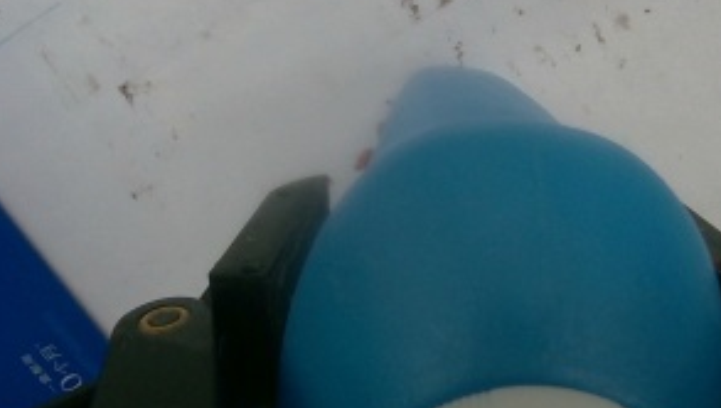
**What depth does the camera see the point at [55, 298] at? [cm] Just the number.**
23.3

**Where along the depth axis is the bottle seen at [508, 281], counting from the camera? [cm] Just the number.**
6.4

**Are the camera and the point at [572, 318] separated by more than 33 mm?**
yes

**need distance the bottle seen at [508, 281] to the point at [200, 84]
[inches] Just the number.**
7.1

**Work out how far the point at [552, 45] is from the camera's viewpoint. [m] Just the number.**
0.198

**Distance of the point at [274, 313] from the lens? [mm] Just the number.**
79

